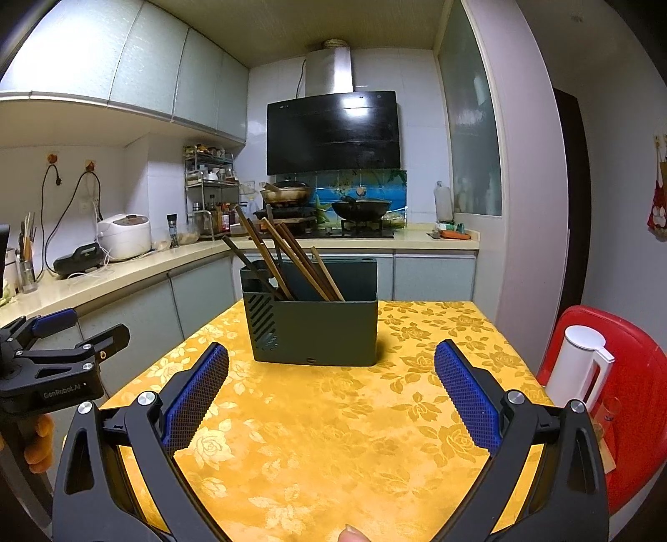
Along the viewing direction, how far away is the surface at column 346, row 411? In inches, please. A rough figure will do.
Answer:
Approx. 12 inches.
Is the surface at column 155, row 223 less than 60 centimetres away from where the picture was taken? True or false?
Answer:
False.
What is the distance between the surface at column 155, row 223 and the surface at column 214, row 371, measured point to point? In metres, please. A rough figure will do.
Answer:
Approx. 1.38 metres.
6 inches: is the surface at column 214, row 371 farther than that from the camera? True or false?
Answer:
False.
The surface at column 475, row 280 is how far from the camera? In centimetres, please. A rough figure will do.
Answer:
Approx. 104 centimetres.
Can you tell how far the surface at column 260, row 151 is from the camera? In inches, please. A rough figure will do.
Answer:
Approx. 64 inches.
